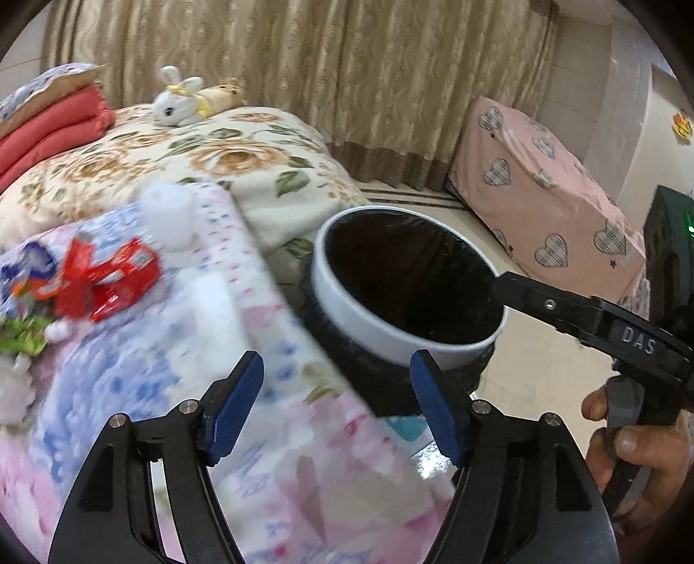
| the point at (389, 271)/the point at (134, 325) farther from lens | The point at (389, 271). |
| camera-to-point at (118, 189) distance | 0.345 m. |
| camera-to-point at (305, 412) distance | 0.160 m. |
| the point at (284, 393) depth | 0.168 m. |
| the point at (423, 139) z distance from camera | 1.507 m. |
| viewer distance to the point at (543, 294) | 0.101 m. |
